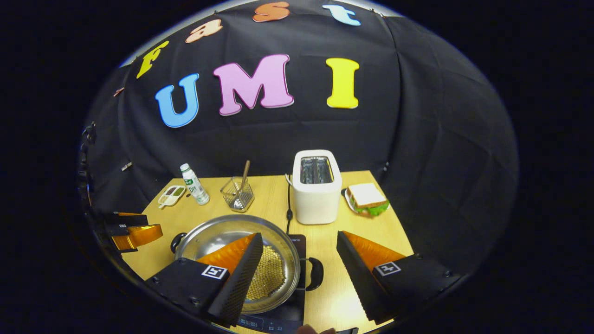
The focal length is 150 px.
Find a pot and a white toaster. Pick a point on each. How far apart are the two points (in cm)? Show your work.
Pot: pixel (219, 231), depth ≈ 30.9 cm
White toaster: pixel (316, 182), depth ≈ 36.9 cm
Gap across the image ≈ 28.0 cm
Depth gap = 36.9 − 30.9 = 6.0 cm
Total distance = √(gap across the image² + depth gap²) = √(28.0² + 6.0²) = 28.6 cm
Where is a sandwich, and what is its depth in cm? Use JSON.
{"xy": [368, 202], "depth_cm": 40.3}
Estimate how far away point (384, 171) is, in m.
0.861
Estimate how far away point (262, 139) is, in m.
0.712
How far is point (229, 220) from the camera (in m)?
0.315
